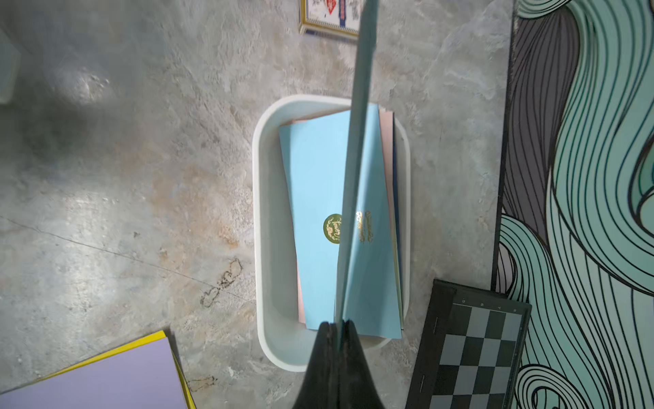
Which of the spot at (224,247) or the spot at (496,354) is the shorter distance from the camera?
Answer:
The spot at (224,247), I think.
How far does the camera sit from the spot at (555,65)? Report lengths in m.
Answer:
Roughly 0.354 m from the viewpoint.
Of the two, the spot at (409,336) and the spot at (162,163), which one is farther back?
Answer:
My answer is the spot at (409,336).
Find the distance between the spot at (582,225) and the camera. Report lengths in m.
Answer:
Its depth is about 0.330 m.
Estimate the camera's range to the spot at (586,38). Report lengths in m.
Answer:
It's 0.326 m away.
